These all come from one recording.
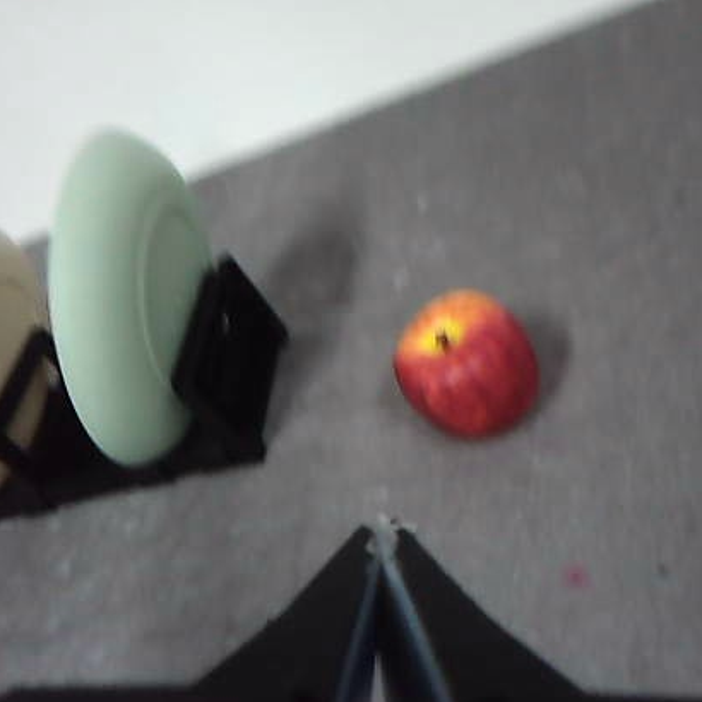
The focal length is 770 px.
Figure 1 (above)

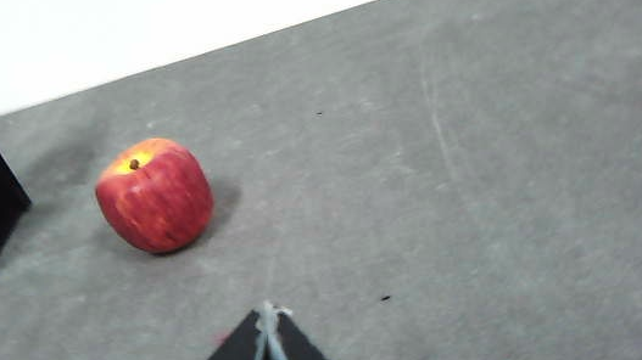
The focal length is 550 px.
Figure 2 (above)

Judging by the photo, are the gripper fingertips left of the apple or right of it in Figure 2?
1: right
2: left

1

